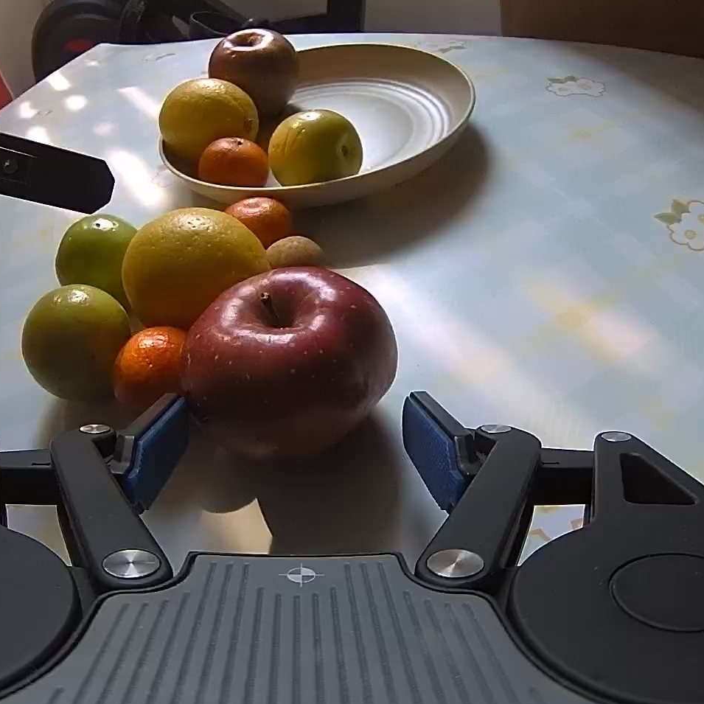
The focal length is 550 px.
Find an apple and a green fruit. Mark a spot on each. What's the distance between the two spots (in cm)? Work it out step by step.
Apple: at (289, 358), depth ≈ 13.2 cm
Green fruit: at (313, 145), depth ≈ 26.2 cm
Difference in the image plane ≈ 8.4 cm
Depth difference = 26.2 − 13.2 = 13.0 cm
Distance = √(difference in the image plane² + depth difference²) = √(8.4² + 13.0²) = 15.5 cm
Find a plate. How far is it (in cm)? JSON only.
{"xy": [408, 102], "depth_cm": 34.3}
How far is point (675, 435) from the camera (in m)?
0.152
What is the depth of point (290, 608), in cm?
5.2
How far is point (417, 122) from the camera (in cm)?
32.1
